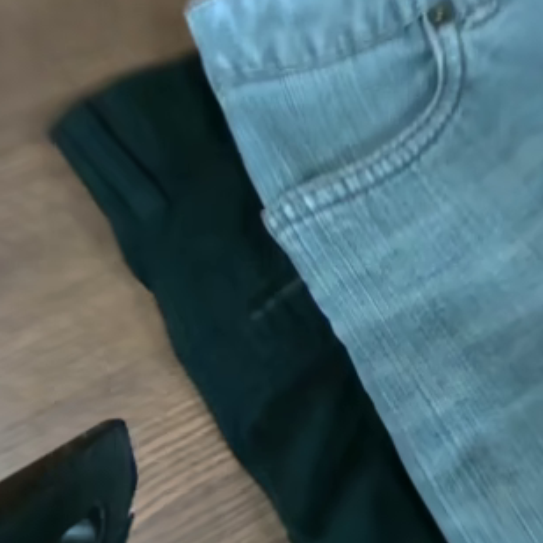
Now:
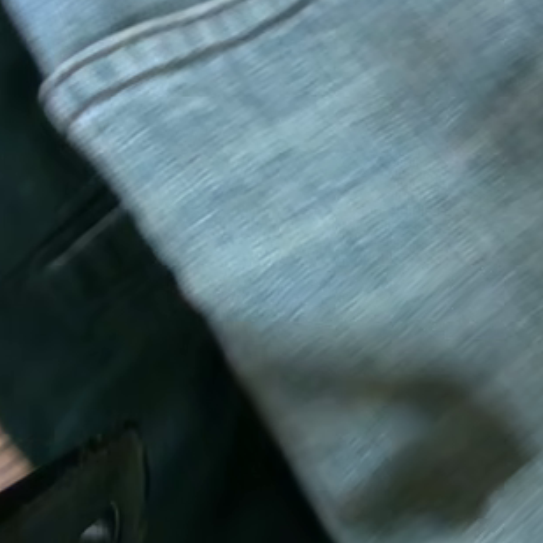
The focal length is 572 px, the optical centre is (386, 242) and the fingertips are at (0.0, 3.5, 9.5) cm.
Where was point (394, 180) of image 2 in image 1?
[462, 269]
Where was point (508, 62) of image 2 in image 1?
[535, 198]
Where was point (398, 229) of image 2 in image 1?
[464, 299]
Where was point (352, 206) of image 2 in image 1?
[437, 284]
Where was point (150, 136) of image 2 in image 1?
[319, 243]
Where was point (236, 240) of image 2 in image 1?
[366, 303]
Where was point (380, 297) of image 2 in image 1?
[452, 341]
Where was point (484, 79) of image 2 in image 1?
[520, 209]
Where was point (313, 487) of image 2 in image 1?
[409, 458]
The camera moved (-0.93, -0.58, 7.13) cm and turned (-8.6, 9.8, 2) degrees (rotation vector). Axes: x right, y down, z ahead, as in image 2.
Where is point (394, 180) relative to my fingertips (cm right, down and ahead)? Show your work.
In image 1: (462, 269)
Lens distortion: small
Without the rotation = (462, 269) rotated by (8.6, -9.8, -2) degrees = (363, 182)
Shift in x = 363 - 394 = -31 px
Pixels from centre = 363 - 386 = -23 px
Depth = (focal length × move right - pixels from centre × move ahead) / shift = (572 × (-0.93) - (-23) × 7.13) / (-31) = (-531.96 - (-163.99)) / (-31) = -367.97 / (-31) = 11.9 cm
Right of the camera = (x - centre x) × depth / focal length = (394 - 386) × 11.9 / 572 = 0.2 cm
Down from the camera = (y - centre y) × depth / focal length = (180 - 242) × 11.9 / 572 = -1.3 cm
From the fingertips = (right, down, depth) - fingertips = (0.2, -1.3, 11.9) - (0.0, 3.5, 9.5) = (0.2, -4.8, 2.4) cm
Between the fingers? no
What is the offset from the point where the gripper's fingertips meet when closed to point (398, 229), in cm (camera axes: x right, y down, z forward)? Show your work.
In image 1: (464, 299)
Lens distortion: small
Without the rotation = (464, 299) rotated by (8.6, -9.8, -2) degrees = (366, 212)
Shift in x = 366 - 398 = -32 px
Pixels from centre = 366 - 386 = -20 px
Depth = (focal length × move right - pixels from centre × move ahead) / shift = (572 × (-0.93) - (-20) × 7.13) / (-32) = (-531.96 - (-142.6)) / (-32) = -389.36 / (-32) = 12.2 cm
Right of the camera = (x - centre x) × depth / focal length = (398 - 386) × 12.2 / 572 = 0.3 cm
Down from the camera = (y - centre y) × depth / focal length = (229 - 242) × 12.2 / 572 = -0.3 cm
From the fingertips = (right, down, depth) - fingertips = (0.3, -0.3, 12.2) - (0.0, 3.5, 9.5) = (0.3, -3.8, 2.7) cm
Between the fingers? no
